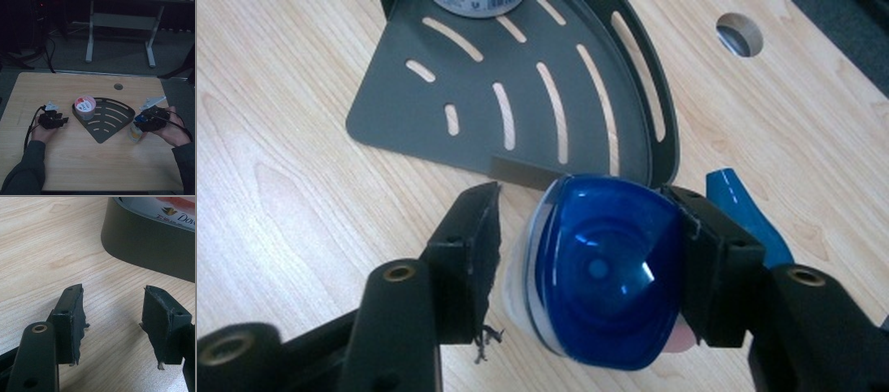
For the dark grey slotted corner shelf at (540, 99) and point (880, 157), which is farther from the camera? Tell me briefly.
Point (880, 157) is deeper.
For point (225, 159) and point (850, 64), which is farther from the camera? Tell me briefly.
Point (850, 64) is deeper.
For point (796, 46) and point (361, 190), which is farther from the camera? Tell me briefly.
Point (796, 46) is deeper.
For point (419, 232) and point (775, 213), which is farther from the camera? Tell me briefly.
Point (775, 213) is deeper.
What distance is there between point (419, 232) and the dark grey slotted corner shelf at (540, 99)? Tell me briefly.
Close to 13.5 centimetres.
